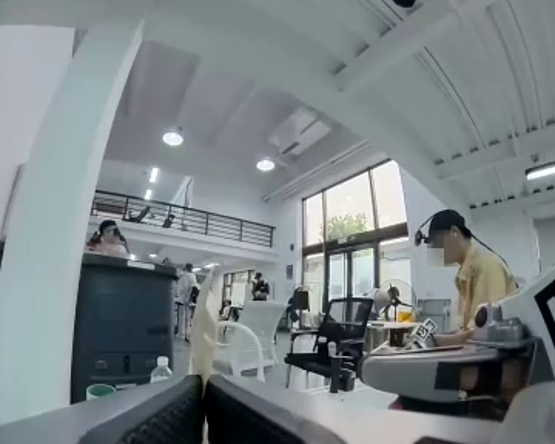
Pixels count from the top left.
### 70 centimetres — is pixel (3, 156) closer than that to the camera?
nope

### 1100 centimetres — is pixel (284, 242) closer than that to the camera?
yep

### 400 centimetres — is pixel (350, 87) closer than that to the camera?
yep

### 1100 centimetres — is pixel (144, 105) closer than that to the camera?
yep

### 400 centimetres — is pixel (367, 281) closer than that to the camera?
nope

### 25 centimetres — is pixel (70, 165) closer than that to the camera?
nope

